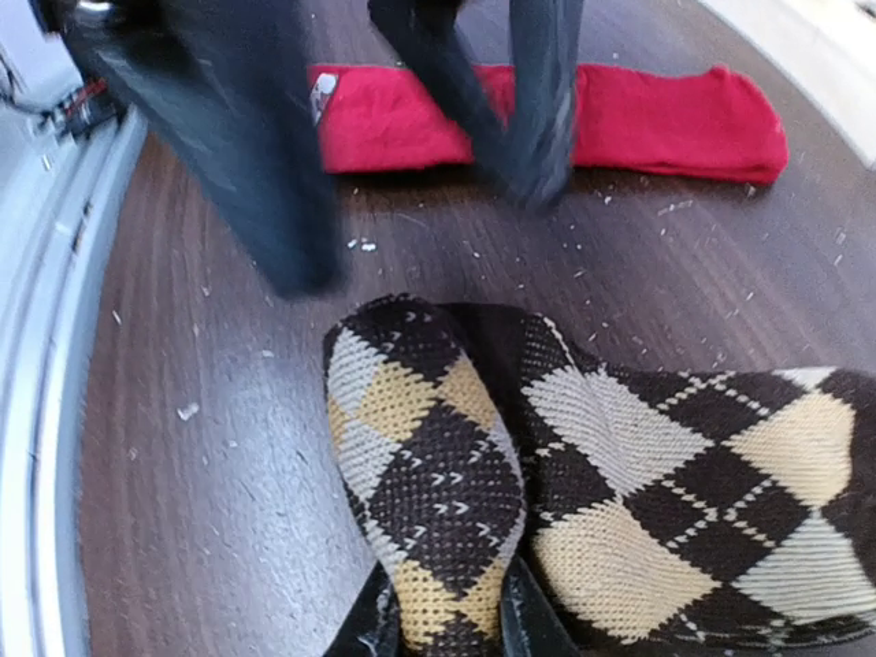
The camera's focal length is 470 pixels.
Question: If the red sock at (x=643, y=123) were pushed toward the right edge of the photo, would it get horizontally farther from the small roll at (x=438, y=466)?
Answer: Yes

Question: In image pixel coordinates, with x growing rightward, does the red sock at (x=643, y=123) have a larger x value than the small roll at (x=438, y=466)?
Answer: Yes

Question: Would the small roll at (x=438, y=466) take up less of the picture if it were relocated to the red sock at (x=643, y=123)'s position?
Answer: Yes

